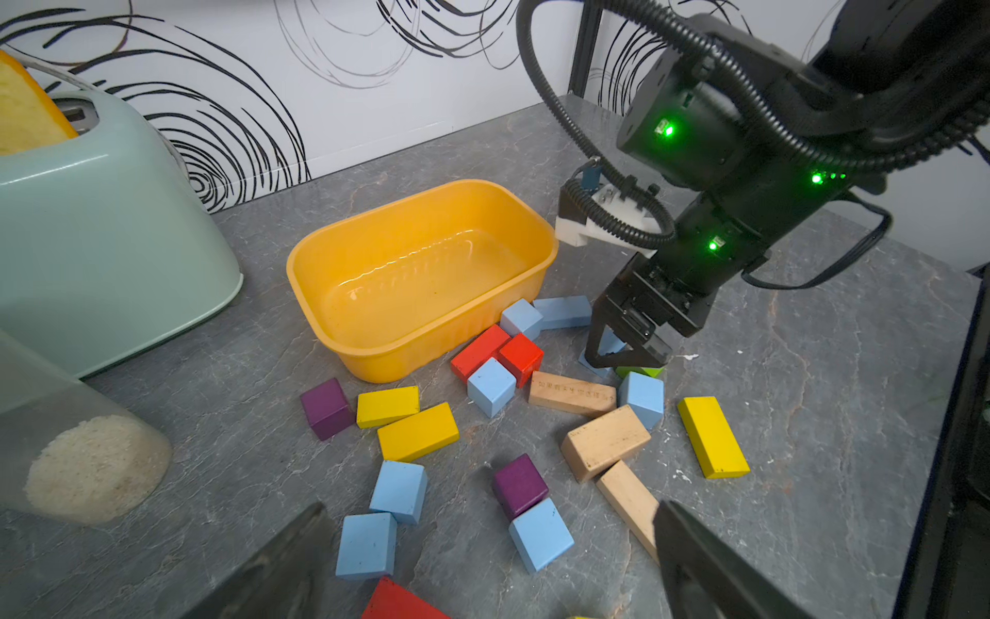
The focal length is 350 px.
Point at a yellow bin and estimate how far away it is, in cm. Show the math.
Position in the image: (407, 278)
Endpoints: (389, 204), (467, 339)
Apparent size = √((467 − 389)² + (339 − 204)²) = 156 px
Physical size ≈ 16.6 cm
Depth = focal length × physical size / apparent size = 350 × 16.6 / 156 = 37.2 cm
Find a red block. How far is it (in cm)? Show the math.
Position in the image: (479, 351)
Endpoints: (456, 374), (501, 329)
Apparent size = √((501 − 456)² + (374 − 329)²) = 64 px
Physical size ≈ 6.1 cm
Depth = focal length × physical size / apparent size = 350 × 6.1 / 64 = 33.4 cm
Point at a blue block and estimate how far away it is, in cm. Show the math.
Position in the image: (541, 536)
Endpoints: (517, 549), (564, 523)
Apparent size = √((564 − 517)² + (549 − 523)²) = 54 px
Physical size ≈ 3.4 cm
Depth = focal length × physical size / apparent size = 350 × 3.4 / 54 = 22.0 cm
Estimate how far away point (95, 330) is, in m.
0.274
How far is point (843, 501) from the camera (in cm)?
27.3
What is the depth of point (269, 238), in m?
0.431
